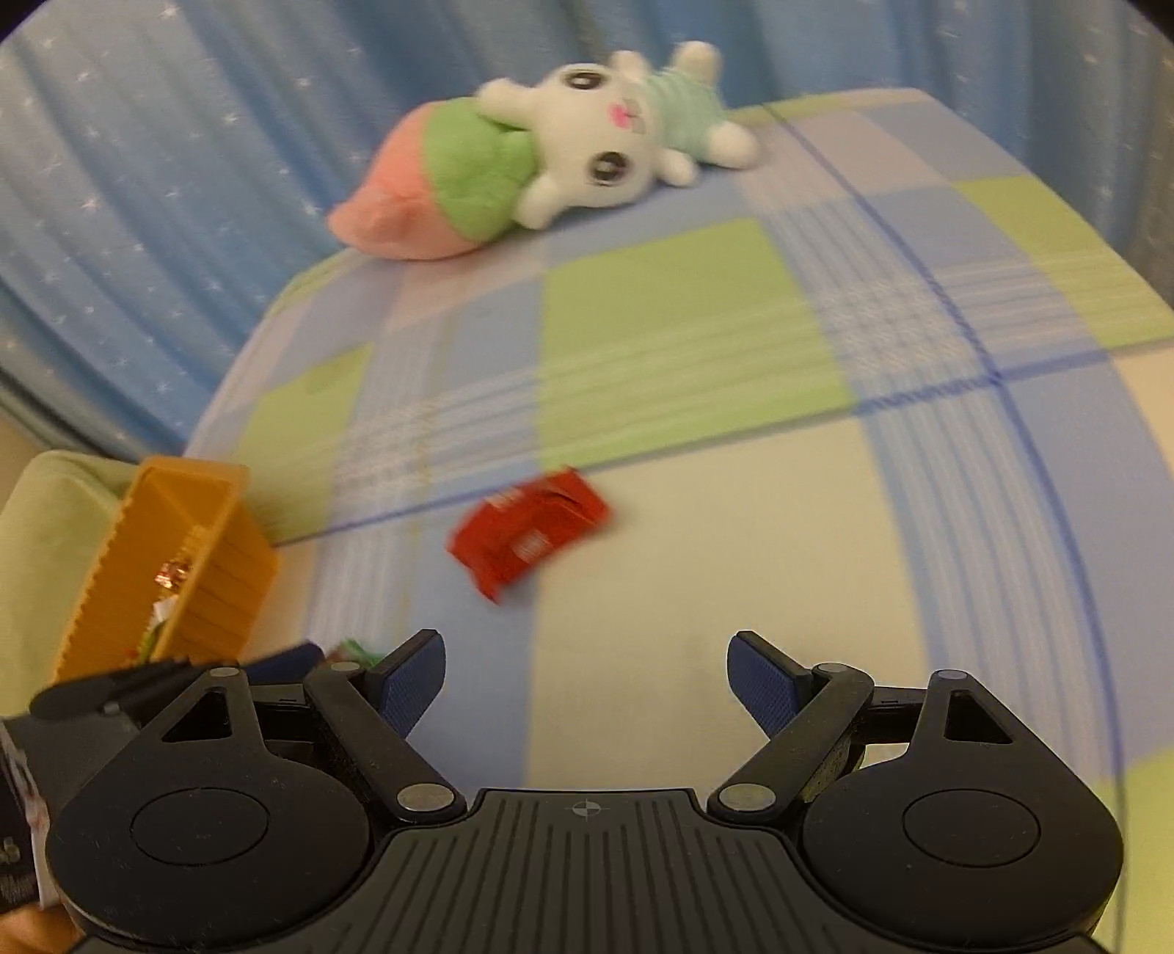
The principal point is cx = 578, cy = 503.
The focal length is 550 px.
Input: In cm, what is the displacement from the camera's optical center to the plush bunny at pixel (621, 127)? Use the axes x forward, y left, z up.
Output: [32.0, -2.6, 26.9]
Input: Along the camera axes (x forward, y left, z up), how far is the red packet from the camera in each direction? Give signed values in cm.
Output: [22.5, 2.5, -0.7]
